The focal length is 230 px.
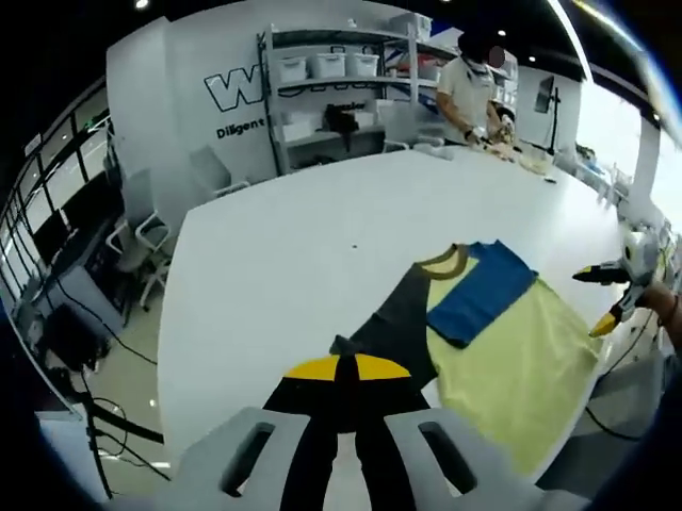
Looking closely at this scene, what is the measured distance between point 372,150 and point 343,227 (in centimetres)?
218.1

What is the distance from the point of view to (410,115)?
2081 millimetres

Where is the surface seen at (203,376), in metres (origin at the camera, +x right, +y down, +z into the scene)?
(-0.236, 0.199, 0.278)

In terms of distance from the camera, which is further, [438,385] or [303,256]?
[303,256]

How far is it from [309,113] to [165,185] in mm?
1671

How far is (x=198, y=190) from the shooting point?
188.4 cm

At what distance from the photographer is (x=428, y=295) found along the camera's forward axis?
1.243 feet

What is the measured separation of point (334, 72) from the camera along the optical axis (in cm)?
152.3

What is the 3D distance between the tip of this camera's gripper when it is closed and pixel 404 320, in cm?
24.6

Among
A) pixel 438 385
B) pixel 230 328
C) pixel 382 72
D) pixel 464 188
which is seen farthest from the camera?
pixel 382 72

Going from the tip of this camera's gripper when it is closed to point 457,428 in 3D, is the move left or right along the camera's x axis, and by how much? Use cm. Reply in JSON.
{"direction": "right", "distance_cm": 3.7}

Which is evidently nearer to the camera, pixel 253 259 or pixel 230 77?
pixel 253 259

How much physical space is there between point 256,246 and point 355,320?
0.325 m

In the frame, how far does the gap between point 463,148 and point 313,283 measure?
4.412ft

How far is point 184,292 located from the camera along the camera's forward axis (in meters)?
0.426

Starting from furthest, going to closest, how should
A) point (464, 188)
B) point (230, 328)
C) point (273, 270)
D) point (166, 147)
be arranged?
1. point (166, 147)
2. point (464, 188)
3. point (273, 270)
4. point (230, 328)

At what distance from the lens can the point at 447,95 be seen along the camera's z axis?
3.654ft

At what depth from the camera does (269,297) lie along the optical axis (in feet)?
1.330

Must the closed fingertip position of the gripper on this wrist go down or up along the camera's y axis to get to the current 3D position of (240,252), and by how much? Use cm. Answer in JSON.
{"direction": "up", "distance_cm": 5.7}

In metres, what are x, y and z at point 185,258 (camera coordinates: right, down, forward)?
(-0.455, 0.007, 0.525)

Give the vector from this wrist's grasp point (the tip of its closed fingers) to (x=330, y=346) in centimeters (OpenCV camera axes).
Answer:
(-2.1, 8.8, 19.9)

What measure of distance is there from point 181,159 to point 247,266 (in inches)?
80.20

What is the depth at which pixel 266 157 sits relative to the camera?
223.5 centimetres

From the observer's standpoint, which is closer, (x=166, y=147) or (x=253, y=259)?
(x=253, y=259)

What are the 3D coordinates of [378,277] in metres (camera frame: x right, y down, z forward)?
(0.062, 0.041, 0.427)

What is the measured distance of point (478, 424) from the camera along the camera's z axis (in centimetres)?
19.8

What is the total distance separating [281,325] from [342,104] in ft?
8.963
